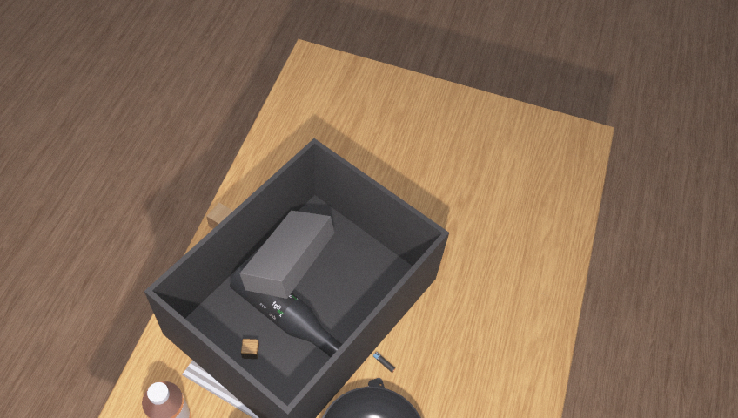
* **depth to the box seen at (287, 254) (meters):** 1.28
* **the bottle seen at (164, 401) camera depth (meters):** 1.12
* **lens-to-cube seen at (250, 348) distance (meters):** 1.27
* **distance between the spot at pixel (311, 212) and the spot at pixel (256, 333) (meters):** 0.27
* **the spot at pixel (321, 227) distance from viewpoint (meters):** 1.33
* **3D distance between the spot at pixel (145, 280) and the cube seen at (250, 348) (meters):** 1.00
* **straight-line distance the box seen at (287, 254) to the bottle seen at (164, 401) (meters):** 0.31
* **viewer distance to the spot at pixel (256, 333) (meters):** 1.31
